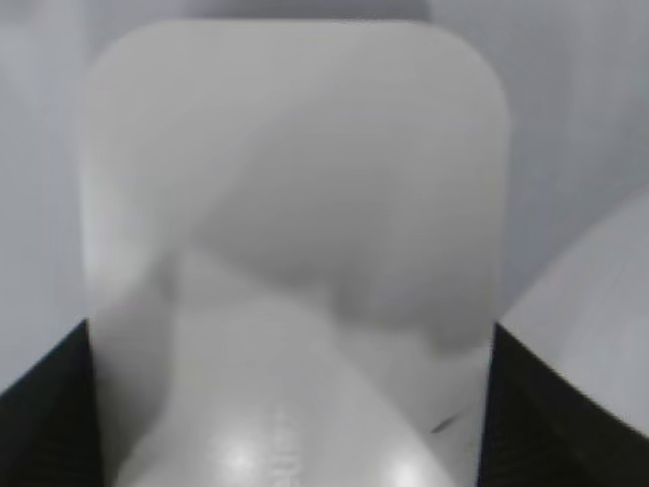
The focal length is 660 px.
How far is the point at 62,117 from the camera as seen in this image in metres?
0.121

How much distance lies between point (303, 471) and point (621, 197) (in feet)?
0.262

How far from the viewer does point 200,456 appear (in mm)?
104

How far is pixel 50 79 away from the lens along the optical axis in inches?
4.65

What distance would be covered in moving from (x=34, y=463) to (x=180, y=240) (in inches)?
1.34

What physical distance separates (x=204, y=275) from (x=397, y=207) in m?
0.030

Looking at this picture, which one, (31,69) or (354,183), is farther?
(31,69)

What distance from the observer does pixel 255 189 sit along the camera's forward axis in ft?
0.309

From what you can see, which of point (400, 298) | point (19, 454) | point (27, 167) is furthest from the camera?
point (27, 167)

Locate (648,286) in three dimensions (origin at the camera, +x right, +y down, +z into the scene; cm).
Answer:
(6.6, 0.9, 13.9)

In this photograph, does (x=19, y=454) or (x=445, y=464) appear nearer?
(x=19, y=454)

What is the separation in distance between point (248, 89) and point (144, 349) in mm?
42

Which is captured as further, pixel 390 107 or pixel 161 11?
pixel 161 11

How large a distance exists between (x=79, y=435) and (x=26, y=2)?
7.5 cm

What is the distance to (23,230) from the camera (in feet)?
0.423

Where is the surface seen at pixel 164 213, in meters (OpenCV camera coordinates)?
(-0.023, -0.004, 0.094)

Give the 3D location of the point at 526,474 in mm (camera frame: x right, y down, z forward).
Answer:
(27, 31, 91)

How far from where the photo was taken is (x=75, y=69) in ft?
0.386

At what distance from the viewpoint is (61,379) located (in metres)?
0.092

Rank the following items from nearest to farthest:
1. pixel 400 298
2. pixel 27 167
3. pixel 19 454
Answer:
1. pixel 19 454
2. pixel 400 298
3. pixel 27 167

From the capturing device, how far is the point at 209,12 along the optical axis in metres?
0.116

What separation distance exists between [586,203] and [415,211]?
5.1 centimetres

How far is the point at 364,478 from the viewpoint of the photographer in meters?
0.105
